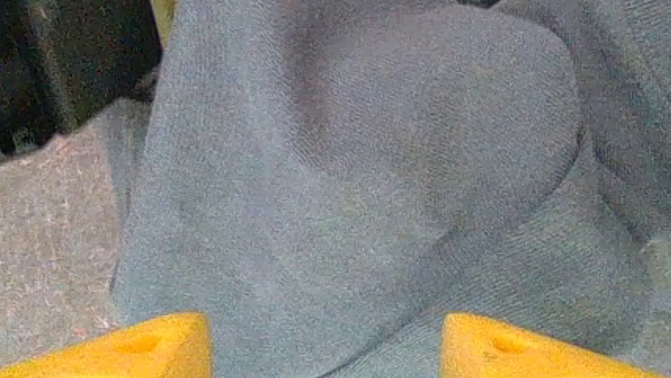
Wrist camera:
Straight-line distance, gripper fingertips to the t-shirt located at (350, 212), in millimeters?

approx. 30 millimeters

